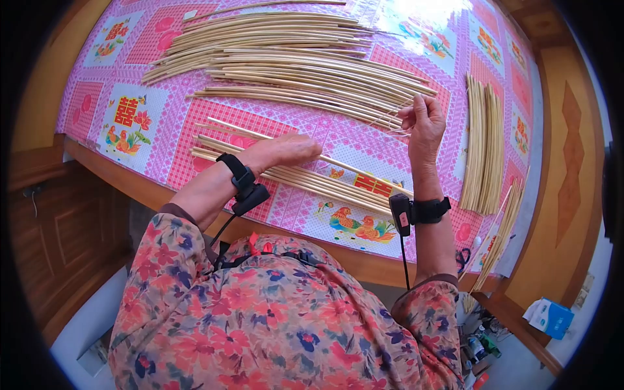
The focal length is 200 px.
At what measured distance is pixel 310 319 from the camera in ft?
0.574

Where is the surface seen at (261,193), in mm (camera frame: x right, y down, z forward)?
(-87, 0, 340)

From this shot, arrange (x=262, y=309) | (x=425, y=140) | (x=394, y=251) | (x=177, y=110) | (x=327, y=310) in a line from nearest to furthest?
1. (x=262, y=309)
2. (x=327, y=310)
3. (x=425, y=140)
4. (x=177, y=110)
5. (x=394, y=251)

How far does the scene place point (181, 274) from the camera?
0.165 metres

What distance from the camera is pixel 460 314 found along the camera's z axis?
5.074 feet

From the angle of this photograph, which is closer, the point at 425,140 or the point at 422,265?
the point at 425,140

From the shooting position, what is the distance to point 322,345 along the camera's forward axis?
14.7cm

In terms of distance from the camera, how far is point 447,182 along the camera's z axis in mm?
516

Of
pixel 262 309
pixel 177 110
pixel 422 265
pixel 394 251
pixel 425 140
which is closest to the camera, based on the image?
pixel 262 309

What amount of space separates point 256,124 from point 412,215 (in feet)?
1.242

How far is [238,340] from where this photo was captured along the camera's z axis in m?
0.128

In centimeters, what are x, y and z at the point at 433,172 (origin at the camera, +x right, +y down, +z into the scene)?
(19.2, -3.3, 27.5)

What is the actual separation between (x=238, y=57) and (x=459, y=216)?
31.82 inches

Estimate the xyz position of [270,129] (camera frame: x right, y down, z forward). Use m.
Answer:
(-0.097, -0.147, 0.438)

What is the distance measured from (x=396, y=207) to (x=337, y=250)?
24.6cm

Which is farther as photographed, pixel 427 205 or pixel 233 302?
pixel 427 205

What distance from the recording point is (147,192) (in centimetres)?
42.3

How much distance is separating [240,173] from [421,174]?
28.2 cm

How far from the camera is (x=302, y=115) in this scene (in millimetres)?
439

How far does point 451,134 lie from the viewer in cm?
49.2

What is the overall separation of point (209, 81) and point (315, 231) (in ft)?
1.525

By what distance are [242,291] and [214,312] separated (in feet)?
0.145

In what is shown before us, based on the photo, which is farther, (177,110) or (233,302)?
(177,110)
